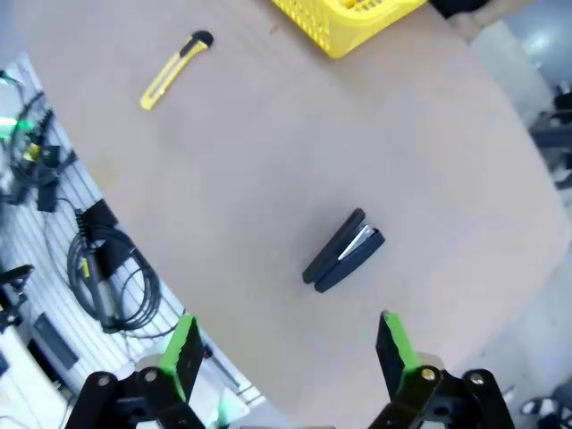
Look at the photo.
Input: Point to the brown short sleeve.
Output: The camera can't see the brown short sleeve from here.
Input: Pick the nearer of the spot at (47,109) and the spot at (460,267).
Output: the spot at (460,267)
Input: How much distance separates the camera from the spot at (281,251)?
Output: around 44.2 centimetres
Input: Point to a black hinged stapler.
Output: (344,251)
